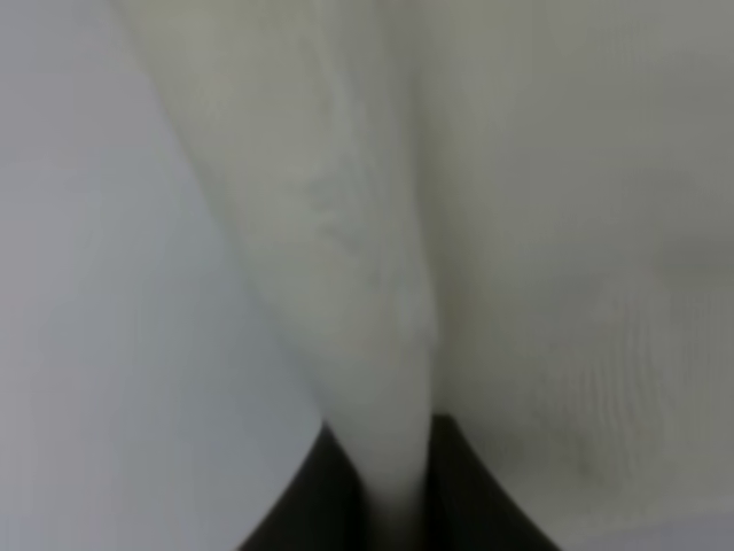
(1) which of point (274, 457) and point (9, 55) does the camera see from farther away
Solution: Point (274, 457) is the farther one.
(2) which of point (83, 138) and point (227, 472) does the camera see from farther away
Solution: Point (227, 472) is the farther one.
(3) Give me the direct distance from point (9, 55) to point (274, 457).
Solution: Best guess: 0.09 m.
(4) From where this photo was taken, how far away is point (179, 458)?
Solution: 0.15 m, roughly.
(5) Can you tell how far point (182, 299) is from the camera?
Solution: 0.13 m or so.
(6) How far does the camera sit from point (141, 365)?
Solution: Estimated at 0.14 m.
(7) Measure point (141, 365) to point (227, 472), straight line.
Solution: I get 0.03 m.
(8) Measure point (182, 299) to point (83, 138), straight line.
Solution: They're about 0.03 m apart.
